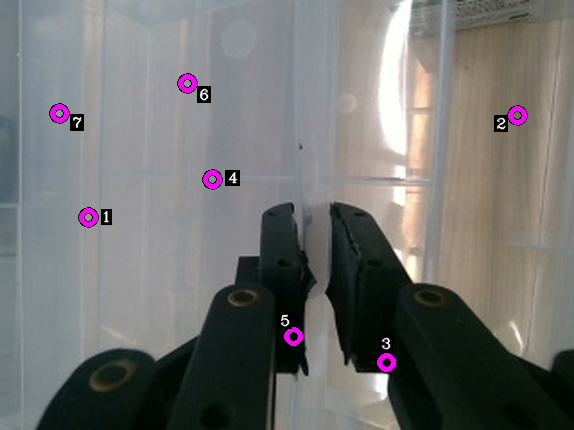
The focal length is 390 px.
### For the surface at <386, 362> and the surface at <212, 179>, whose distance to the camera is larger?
The surface at <212, 179>.

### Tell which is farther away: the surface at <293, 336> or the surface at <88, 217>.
The surface at <88, 217>.

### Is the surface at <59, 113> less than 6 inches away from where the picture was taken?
No.

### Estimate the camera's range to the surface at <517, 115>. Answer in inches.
9.1 inches.

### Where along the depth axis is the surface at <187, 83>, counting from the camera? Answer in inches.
7.6 inches.

